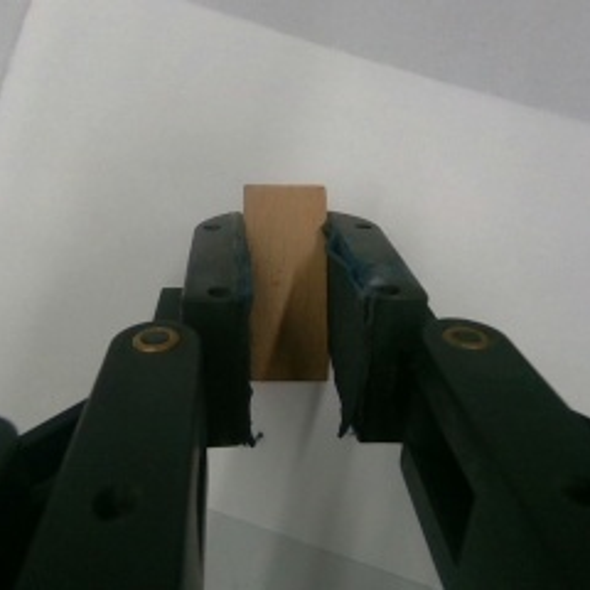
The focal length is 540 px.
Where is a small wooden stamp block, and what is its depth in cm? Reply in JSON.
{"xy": [283, 288], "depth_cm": 10.1}
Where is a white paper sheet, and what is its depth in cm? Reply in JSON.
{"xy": [104, 158], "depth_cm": 12.3}
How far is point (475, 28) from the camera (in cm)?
12.1
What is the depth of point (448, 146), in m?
0.12
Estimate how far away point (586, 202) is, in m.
0.12
